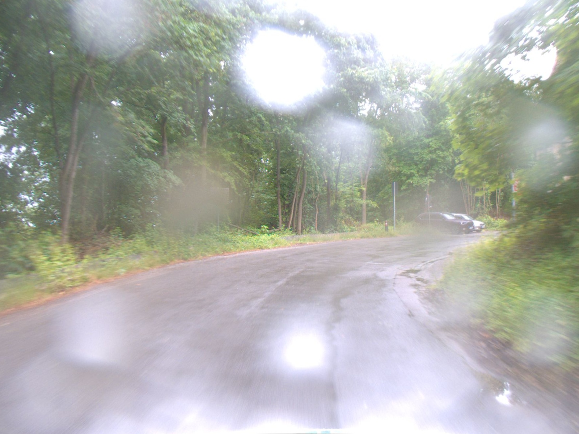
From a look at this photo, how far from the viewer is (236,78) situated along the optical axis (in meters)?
19.9

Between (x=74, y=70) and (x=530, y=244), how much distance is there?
43.5ft

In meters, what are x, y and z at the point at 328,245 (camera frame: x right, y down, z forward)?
(1.85, 1.26, 27.64)

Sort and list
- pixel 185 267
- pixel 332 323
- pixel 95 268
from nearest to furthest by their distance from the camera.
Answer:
pixel 332 323, pixel 95 268, pixel 185 267

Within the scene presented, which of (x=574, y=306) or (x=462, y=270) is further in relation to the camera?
(x=462, y=270)

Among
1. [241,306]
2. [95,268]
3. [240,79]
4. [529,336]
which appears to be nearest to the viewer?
[529,336]

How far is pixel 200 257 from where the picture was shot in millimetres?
18847

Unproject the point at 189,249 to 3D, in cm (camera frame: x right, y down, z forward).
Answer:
(-323, 101, 1887)

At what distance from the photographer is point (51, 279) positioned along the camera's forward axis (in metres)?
10.3

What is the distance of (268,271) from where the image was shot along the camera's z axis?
15.4 metres

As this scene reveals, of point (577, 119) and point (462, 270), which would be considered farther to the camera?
point (462, 270)

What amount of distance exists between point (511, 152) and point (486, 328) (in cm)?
483

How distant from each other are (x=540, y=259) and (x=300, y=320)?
13.3ft

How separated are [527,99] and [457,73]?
7.70 feet

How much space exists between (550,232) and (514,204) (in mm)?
852

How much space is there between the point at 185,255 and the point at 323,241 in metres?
13.1

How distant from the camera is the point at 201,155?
32797 mm

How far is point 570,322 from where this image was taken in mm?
6519

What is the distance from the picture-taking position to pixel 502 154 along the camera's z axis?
11.4 metres

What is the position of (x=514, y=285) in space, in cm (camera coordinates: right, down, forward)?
(300, 87, 775)

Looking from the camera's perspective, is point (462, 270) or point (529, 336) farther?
point (462, 270)

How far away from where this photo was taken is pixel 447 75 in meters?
10.6

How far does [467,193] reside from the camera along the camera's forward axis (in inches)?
2532
